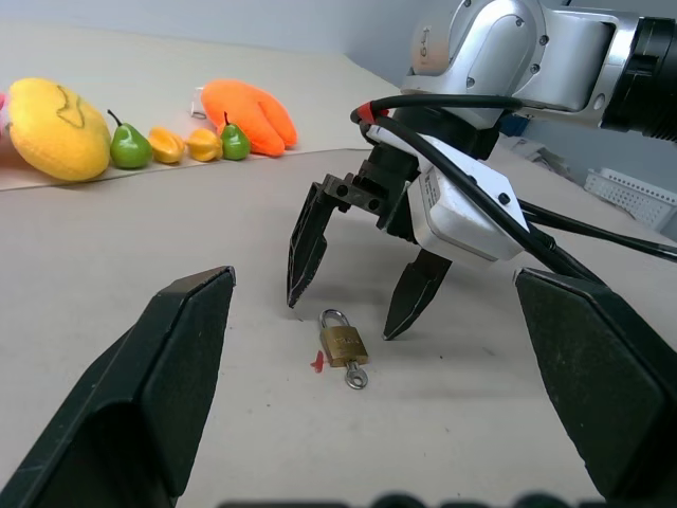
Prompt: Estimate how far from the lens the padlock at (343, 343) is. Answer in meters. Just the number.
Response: 0.247

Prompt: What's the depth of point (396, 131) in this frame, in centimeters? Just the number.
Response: 19.7

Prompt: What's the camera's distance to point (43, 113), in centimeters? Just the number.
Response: 30.4

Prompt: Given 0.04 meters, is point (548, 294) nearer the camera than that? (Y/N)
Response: N.

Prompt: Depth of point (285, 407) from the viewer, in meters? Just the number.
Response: 0.214

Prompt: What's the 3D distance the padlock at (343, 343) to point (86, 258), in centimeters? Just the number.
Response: 17.5

